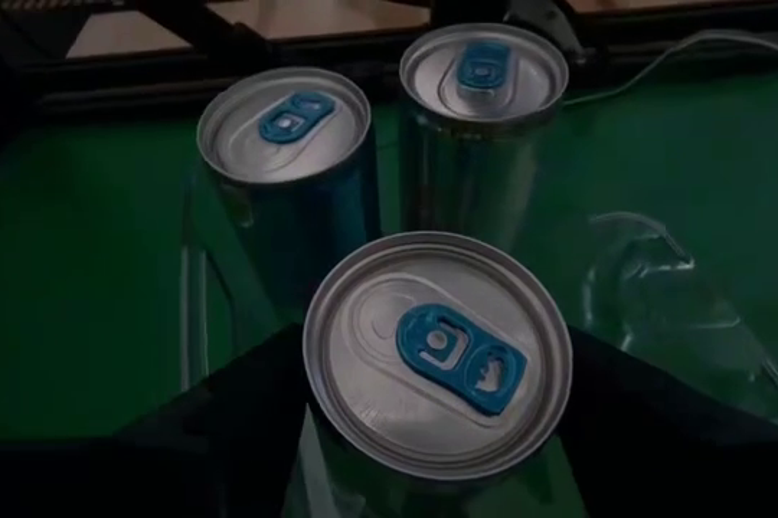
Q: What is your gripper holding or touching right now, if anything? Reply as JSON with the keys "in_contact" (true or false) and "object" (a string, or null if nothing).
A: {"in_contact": true, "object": "drink can"}
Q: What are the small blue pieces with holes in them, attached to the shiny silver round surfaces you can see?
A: Pull tabs
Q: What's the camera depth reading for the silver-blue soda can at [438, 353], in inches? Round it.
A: 3
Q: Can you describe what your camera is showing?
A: In a dim scene, three drink cans with silver lids and blue tabs are seen from above over a green surface, the nearest one between my dark gripper fingers, with some clear plastic lying around them.
